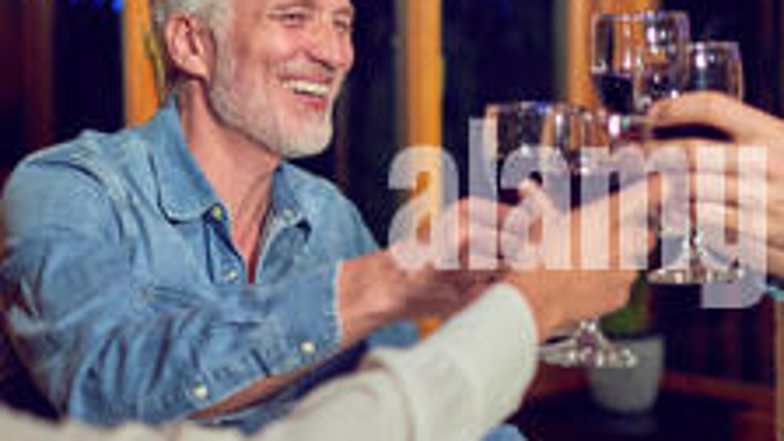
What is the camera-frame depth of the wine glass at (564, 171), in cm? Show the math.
Edges: (544, 101), (570, 367)
True size across the view ≈ 24.3 cm
Size in the image = √((570 − 544)² + (367 − 101)²) = 267 px
Focal length ≈ 1450 px
Depth = focal length × true size / size in the image = 1450 × 24.3 / 267 = 132.0 cm
